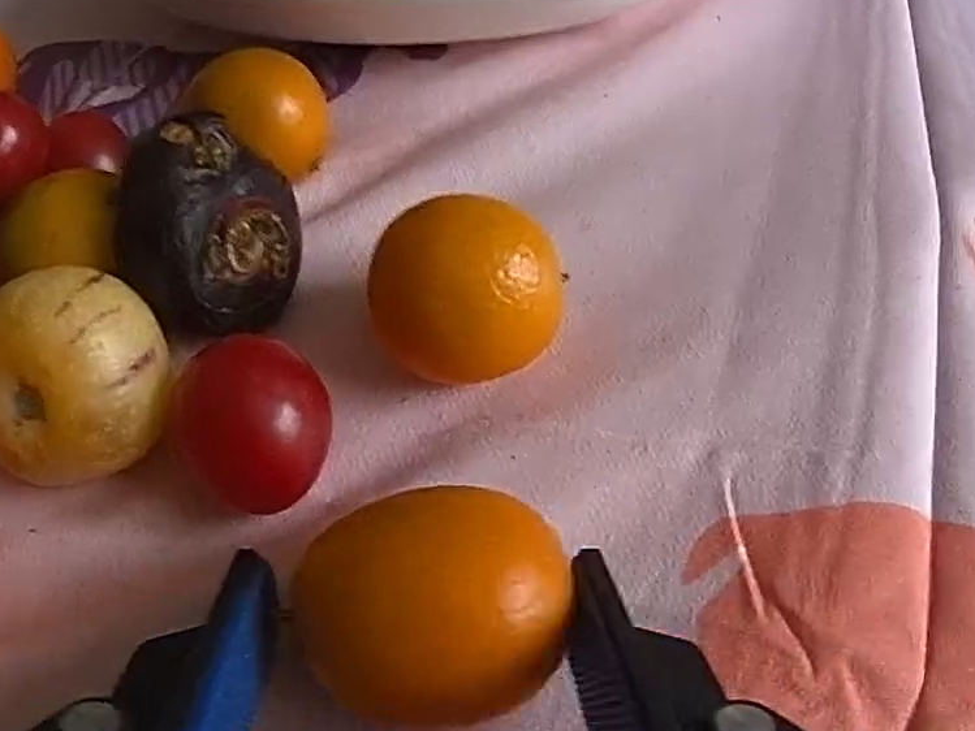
Operator: Swinging the camera right or left: which one points it more away from the red tomato at (250, 422)?
Robot: right
Operator: Right or left: which direction should I push the pale yellow striped fruit at (63, 376) to widen its gap from the photo's centre line?
Robot: left
Operator: If a marble started at the pale yellow striped fruit at (63, 376) and rolled straight toward the right edge of the photo, would it cross the photo's centre line?
Robot: yes
Operator: Which image direction, left or right, takes a centred tool toward the red tomato at (250, 422)?
Robot: left
